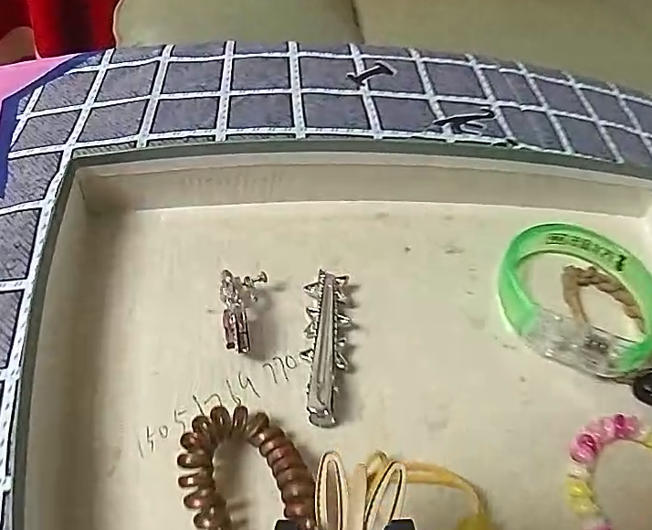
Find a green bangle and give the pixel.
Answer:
(583, 299)

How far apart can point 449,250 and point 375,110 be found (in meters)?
0.10

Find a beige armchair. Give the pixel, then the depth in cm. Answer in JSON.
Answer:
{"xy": [432, 6], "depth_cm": 65.1}

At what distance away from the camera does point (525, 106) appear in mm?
330

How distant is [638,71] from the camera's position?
61.7 centimetres

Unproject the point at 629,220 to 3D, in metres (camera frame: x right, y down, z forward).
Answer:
(0.163, -0.031, 0.276)

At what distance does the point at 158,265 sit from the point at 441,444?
0.424ft

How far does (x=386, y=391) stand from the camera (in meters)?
0.19

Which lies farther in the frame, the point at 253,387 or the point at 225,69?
the point at 225,69

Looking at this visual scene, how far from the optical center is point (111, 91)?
303 mm

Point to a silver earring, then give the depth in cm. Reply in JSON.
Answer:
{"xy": [237, 312], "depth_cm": 19.8}

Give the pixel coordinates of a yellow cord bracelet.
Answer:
(459,518)

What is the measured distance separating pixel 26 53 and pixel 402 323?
2.276 ft

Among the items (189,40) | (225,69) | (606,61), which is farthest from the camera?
(606,61)

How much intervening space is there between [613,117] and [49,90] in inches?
14.17

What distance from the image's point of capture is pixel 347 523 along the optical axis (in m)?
0.12

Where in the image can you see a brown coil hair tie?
(213, 491)

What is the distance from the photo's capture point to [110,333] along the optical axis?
0.20m

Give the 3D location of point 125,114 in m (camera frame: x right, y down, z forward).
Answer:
(-0.107, -0.085, 0.286)

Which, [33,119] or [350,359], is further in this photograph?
[33,119]

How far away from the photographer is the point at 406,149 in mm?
237

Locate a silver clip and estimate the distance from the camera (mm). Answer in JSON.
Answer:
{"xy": [327, 344], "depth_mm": 197}

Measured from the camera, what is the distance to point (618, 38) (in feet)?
2.21
